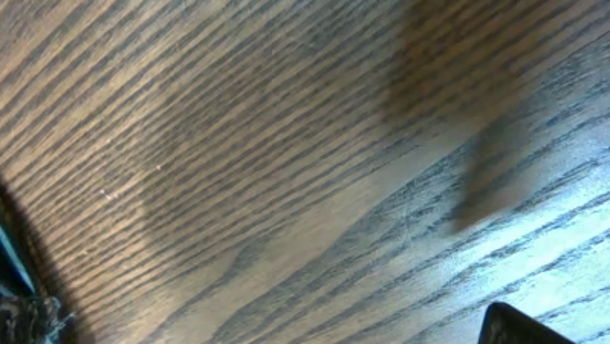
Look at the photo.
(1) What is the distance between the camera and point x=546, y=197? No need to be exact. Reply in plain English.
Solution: In camera coordinates, point x=546, y=197 has a depth of 11 cm.
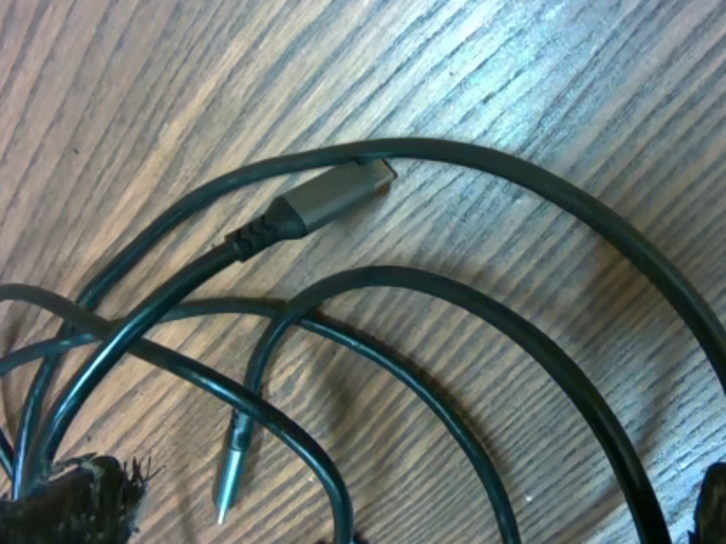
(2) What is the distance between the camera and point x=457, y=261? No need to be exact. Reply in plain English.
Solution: In camera coordinates, point x=457, y=261 has a depth of 14 cm.
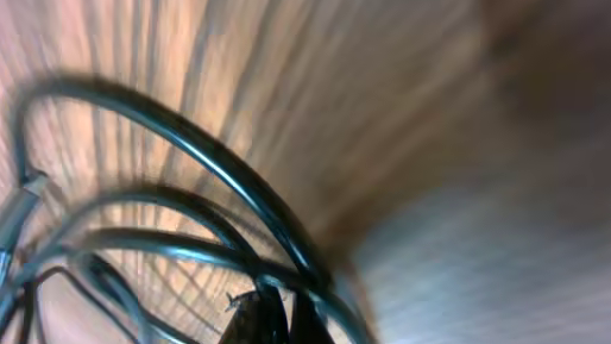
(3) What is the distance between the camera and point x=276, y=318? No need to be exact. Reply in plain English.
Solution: In camera coordinates, point x=276, y=318 has a depth of 8 cm.
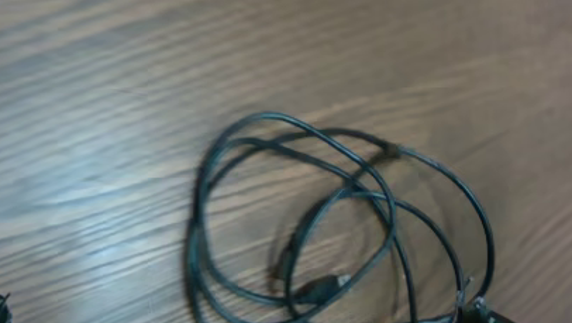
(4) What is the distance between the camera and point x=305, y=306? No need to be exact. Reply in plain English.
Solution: In camera coordinates, point x=305, y=306 has a depth of 31 cm.
